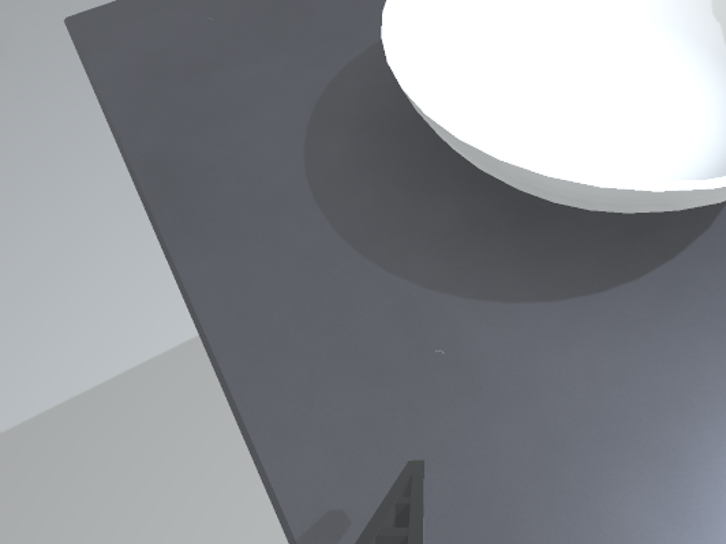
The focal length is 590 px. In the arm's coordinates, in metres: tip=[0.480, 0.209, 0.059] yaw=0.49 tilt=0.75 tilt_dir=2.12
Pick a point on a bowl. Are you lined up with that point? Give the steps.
Bowl: at (635, 75)
Spot straight below the gripper: (625, 498)
Gap right in the image ≈ 0.030 m
Gap up in the image ≈ 0.153 m
Image right, in the arm's axes = (cos(yaw), sin(yaw)) = (cos(0.49), sin(0.49)) = (0.882, 0.471)
Image up, in the arm's axes = (-sin(yaw), cos(yaw)) = (-0.471, 0.882)
Move = gap right × image right + gap up × image up = 0.030 × (0.882, 0.471) + 0.153 × (-0.471, 0.882) = (-0.046, 0.149) m
Goal = tip + move = (0.480, 0.209) + (-0.046, 0.149) = (0.434, 0.358) m
Length of the move = √((-0.046)² + 0.149²) = 0.156 m
Lined up (within 0.02 m)? 0.156 ≥ 0.02, so no
